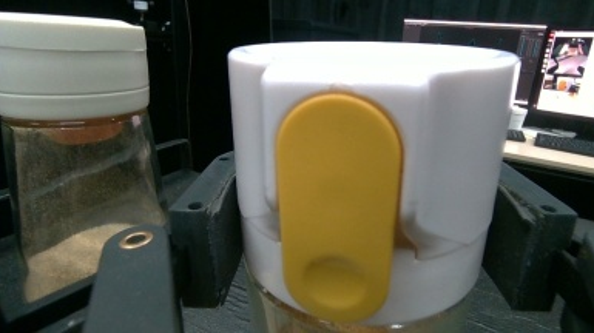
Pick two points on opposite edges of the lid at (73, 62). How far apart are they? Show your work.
Physical span ≈ 4.2 cm
Opposite edges: (73, 17), (73, 117)
Apparent span = 117 - 17 = 100 px
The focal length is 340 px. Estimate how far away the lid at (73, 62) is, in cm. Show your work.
Distance from the camera = focal length × physical span / apparent span = 340 × 4.2 / 100 = 14.3 cm
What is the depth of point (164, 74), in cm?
132.9
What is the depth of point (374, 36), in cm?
216.1
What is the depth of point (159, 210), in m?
0.182
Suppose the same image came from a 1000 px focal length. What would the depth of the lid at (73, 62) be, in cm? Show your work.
Distance from the camera = focal length × physical span / apparent span = 1000 × 4.2 / 100 = 42.0 cm
